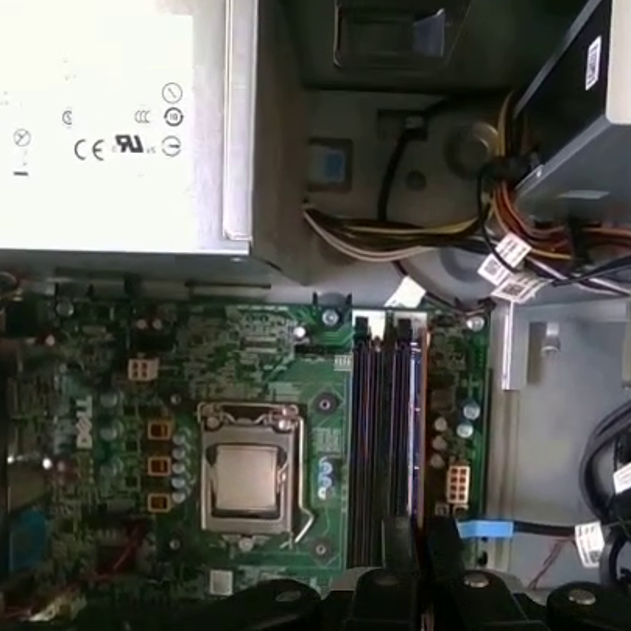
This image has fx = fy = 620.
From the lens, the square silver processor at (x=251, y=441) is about 307 millimeters away.
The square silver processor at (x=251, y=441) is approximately 47 millimeters in width.
